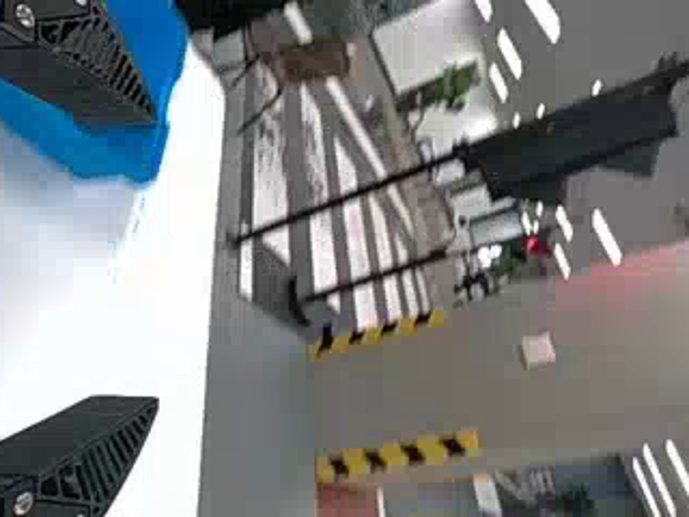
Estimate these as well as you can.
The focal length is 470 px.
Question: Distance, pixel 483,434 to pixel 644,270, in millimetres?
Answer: 1055 millimetres or so.

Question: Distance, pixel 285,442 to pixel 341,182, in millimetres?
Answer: 2959 millimetres or so.

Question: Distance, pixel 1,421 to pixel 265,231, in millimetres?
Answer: 1890 millimetres or so.

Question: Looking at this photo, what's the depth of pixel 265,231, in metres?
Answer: It's about 2.198 metres away.

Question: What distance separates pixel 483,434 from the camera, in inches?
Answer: The depth is 81.5 inches.

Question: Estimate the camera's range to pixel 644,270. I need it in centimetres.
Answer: Close to 217.2 centimetres.

